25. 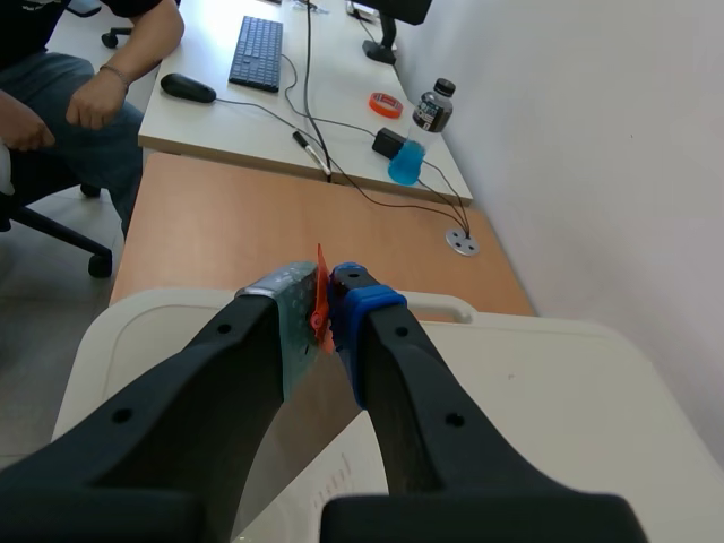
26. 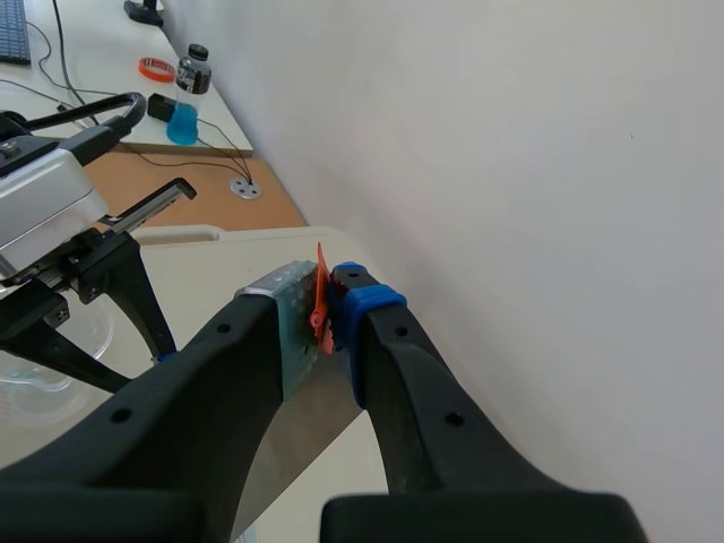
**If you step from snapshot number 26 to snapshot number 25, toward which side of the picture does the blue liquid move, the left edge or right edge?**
right edge

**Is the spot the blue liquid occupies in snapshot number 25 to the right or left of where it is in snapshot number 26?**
right

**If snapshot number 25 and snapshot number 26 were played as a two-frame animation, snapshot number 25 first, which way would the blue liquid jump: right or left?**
left

